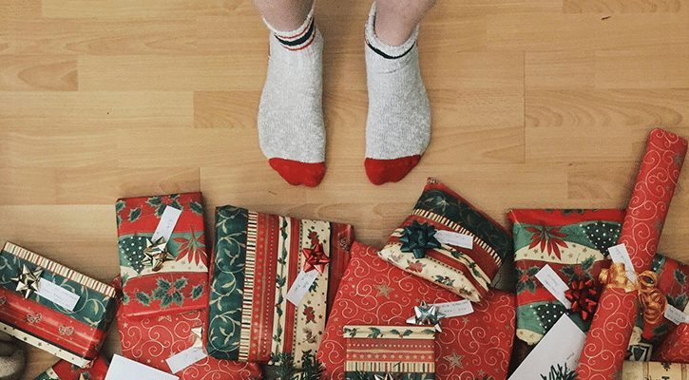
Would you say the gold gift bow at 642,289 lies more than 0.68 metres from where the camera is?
yes
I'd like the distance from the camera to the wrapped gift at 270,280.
approx. 1.056 metres
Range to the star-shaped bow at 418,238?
approx. 1.039 metres
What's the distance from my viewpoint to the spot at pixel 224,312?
approx. 1.039 metres
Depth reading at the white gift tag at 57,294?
approx. 1.077 metres
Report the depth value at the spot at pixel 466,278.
approx. 1.035 metres
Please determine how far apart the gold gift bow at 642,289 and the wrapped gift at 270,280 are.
approx. 0.605 metres
